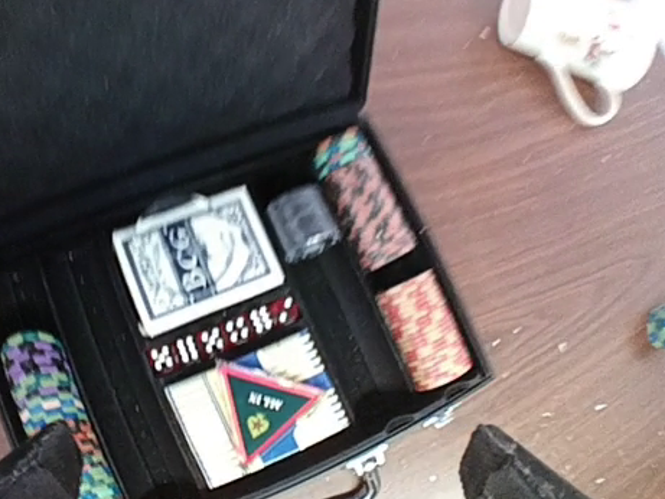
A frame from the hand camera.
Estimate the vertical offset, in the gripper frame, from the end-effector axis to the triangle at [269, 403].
12.7 centimeters down
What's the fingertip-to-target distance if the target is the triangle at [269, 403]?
18.4 centimeters
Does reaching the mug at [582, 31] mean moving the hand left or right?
right
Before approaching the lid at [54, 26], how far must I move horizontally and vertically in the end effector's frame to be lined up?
10.5 centimeters left; 8.0 centimeters up
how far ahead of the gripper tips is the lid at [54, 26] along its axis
16.2 centimeters
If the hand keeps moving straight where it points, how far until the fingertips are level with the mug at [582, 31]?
33.2 centimeters
